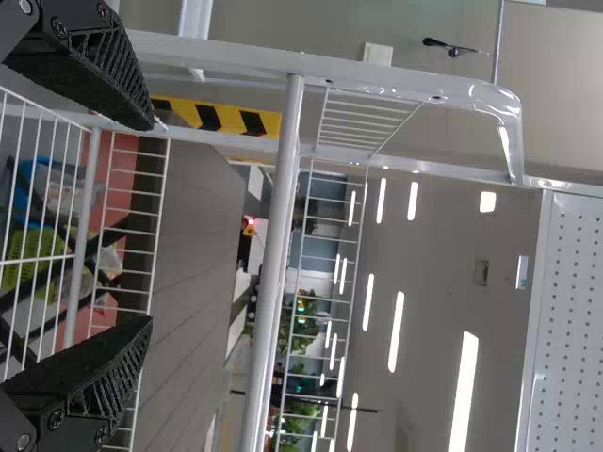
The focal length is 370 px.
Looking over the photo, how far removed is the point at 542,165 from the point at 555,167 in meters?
0.06

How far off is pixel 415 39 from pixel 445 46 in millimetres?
128

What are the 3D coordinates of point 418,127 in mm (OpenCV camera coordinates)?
(483, -389, 1513)

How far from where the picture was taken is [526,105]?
1515mm

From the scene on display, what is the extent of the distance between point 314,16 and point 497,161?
0.98m

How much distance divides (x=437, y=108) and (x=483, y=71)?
0.831 ft

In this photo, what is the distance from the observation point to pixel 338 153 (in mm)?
505

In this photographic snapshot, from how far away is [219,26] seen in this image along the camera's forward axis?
1543 millimetres

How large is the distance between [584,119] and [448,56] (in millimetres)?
614

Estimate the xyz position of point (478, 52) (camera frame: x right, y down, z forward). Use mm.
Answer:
(733, -705, 1516)

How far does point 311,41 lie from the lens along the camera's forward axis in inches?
60.33

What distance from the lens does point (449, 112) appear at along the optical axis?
1516 mm

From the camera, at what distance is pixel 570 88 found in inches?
59.67

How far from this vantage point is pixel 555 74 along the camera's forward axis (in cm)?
152.0

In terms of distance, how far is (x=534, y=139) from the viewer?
1506mm

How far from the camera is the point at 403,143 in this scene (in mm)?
1510

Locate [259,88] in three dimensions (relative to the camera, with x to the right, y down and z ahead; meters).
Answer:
(-0.170, -0.556, 1.526)
